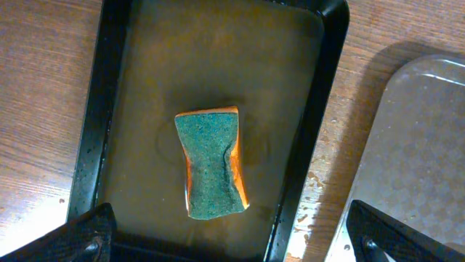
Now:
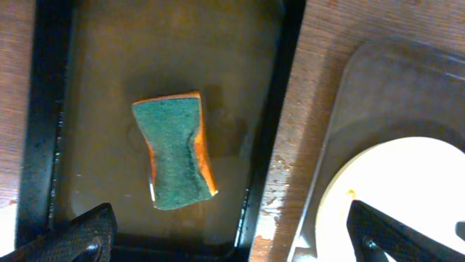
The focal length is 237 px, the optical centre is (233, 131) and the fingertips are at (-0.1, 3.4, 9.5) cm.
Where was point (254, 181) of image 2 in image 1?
[287, 197]
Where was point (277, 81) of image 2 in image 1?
[314, 98]
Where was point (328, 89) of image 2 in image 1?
[365, 107]
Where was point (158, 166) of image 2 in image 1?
[195, 176]
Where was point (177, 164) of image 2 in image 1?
[213, 175]
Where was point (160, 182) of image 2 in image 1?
[196, 192]
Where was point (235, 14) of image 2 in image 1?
[275, 32]
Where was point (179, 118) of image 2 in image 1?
[218, 132]
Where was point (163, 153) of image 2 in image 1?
[200, 165]
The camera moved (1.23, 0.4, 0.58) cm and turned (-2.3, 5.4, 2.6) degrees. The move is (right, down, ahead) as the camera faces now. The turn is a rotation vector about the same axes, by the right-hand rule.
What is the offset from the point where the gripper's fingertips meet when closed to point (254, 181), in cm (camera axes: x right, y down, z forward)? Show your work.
Same point in image 1: (287, 197)
Lens distortion: small
With the camera's turn undone = (287, 197) rotated by (2.3, -5.4, -2.6) degrees = (266, 184)
Shift in x = 266 - 254 = 12 px
Pixels from centre = 266 - 233 = 33 px
Depth = (focal length · move right - pixels from centre · move ahead) / shift = (237 · 1.23 - 33 · 0.58) / 12 = (291.51 - 19.14) / 12 = 272.37 / 12 = 22.7 cm
Right of the camera = (x - centre x) · depth / focal length = (254 - 233) · 22.7 / 237 = 2.0 cm
Down from the camera = (y - centre y) · depth / focal length = (181 - 131) · 22.7 / 237 = 4.8 cm
From the fingertips = (right, down, depth) - fingertips = (2.0, 4.8, 22.7) - (-0.1, 3.4, 9.5) = (2.1, 1.4, 13.2) cm
Would closing now pinch that exact spot? no
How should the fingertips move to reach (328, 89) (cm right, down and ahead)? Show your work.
Same point in image 1: (365, 107)
Lens distortion: small
With the camera's turn undone = (365, 107) rotated by (2.3, -5.4, -2.6) degrees = (336, 93)
Shift in x = 336 - 328 = 8 px, too small to triangulate
Depth ≈ 23.7 cm
Right of the camera = (x - centre x) · depth / focal length = (328 - 233) · 23.7 / 237 = 9.5 cm
Down from the camera = (y - centre y) · depth / focal length = (89 - 131) · 23.7 / 237 = -4.2 cm
From the fingertips = (right, down, depth) - fingertips = (9.5, -4.2, 23.7) - (-0.1, 3.4, 9.5) = (9.6, -7.6, 14.2) cm
Would closing now pinch that exact spot? no
